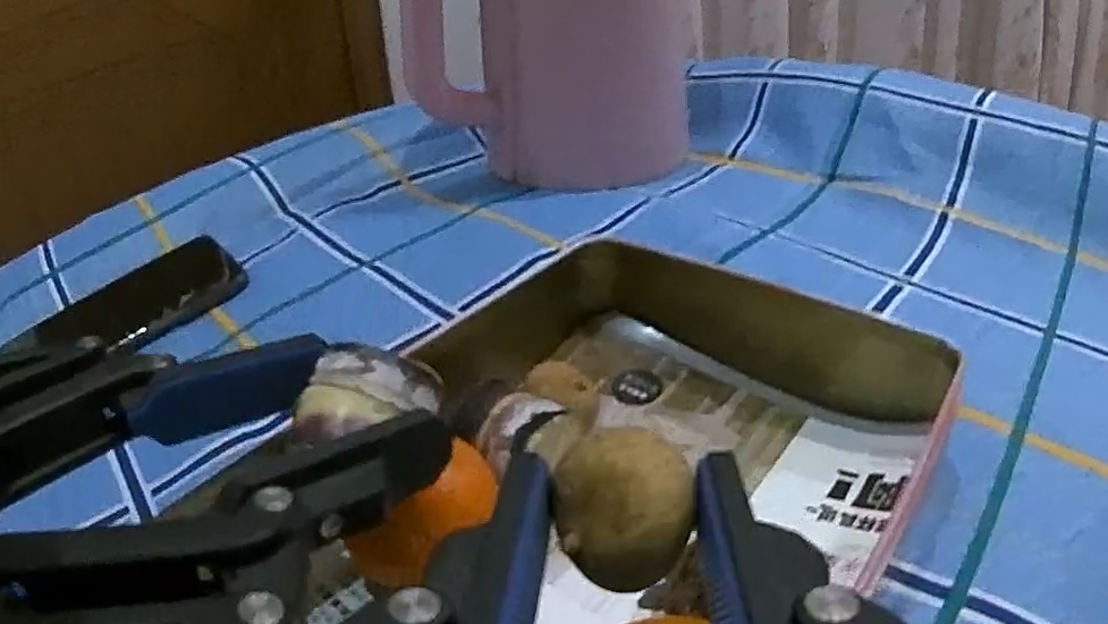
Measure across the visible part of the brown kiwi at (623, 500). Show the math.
Actual size ≈ 2.8 cm
Edge pixels: (620, 426), (628, 593)
Size in the image = √((628 − 620)² + (593 − 426)²) = 167 px
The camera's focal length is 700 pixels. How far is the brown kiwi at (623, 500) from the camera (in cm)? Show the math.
Distance from the camera = focal length × actual size ÷ size in the image = 700 × 2.8 ÷ 167 = 11.7 cm
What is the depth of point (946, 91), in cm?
40.1
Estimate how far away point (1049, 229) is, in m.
0.332
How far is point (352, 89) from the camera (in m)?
1.040
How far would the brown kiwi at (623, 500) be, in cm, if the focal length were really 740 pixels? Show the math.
Distance from the camera = focal length × actual size ÷ size in the image = 740 × 2.8 ÷ 167 = 12.4 cm
